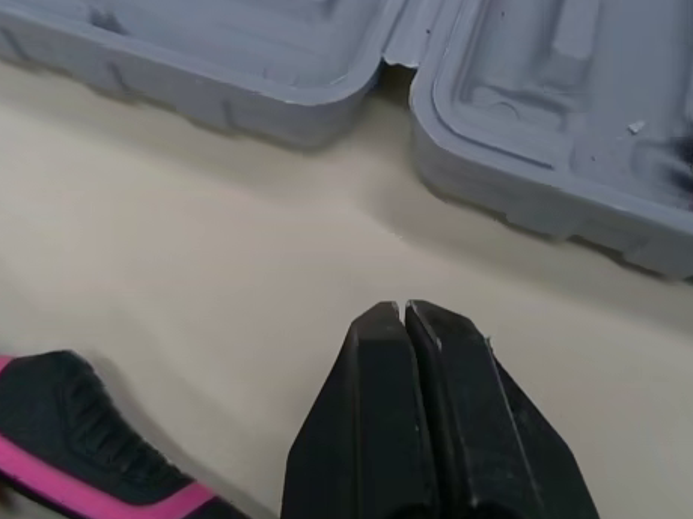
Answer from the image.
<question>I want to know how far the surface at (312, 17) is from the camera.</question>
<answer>14.9 centimetres</answer>
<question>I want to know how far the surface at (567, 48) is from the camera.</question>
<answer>14.2 centimetres</answer>
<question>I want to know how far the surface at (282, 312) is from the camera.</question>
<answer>12.2 centimetres</answer>
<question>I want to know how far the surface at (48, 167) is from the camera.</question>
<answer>13.4 centimetres</answer>
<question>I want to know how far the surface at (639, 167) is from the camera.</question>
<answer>13.3 centimetres</answer>
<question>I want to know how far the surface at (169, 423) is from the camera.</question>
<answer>11.2 centimetres</answer>
